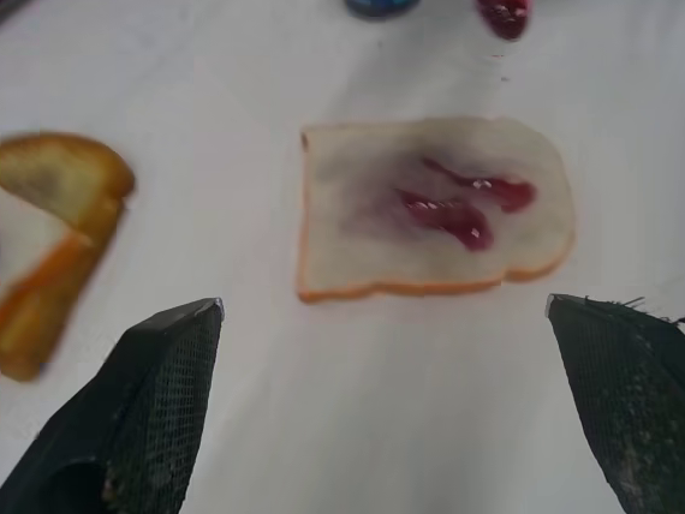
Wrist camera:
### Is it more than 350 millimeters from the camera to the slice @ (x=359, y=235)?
no

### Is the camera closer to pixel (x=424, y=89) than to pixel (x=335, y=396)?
no

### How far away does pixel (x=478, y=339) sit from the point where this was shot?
approx. 201 millimeters

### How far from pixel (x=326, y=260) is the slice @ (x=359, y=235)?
approx. 20 millimeters

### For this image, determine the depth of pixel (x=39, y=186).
approx. 249 millimeters

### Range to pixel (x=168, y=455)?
approx. 72 millimeters

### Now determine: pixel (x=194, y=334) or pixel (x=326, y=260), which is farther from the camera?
pixel (x=326, y=260)

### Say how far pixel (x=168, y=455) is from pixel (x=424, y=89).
approx. 257 millimeters

